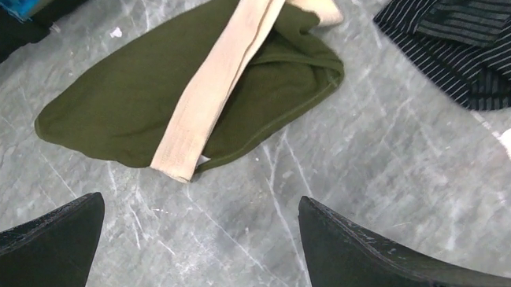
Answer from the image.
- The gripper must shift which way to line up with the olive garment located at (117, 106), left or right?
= left
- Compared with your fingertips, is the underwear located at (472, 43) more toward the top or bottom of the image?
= top
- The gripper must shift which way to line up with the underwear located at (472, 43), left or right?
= right
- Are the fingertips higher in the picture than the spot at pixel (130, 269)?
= yes
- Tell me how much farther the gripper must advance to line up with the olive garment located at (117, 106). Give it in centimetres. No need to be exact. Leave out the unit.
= 14
